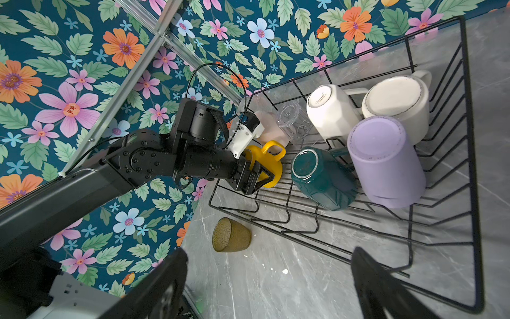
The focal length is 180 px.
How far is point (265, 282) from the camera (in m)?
0.392
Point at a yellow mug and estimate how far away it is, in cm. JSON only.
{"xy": [268, 160], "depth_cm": 43.1}
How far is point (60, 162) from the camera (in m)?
0.529
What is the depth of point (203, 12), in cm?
55.0
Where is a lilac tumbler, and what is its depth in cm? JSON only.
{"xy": [381, 151], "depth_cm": 19.8}
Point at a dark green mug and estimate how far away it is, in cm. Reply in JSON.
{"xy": [323, 178], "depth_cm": 26.4}
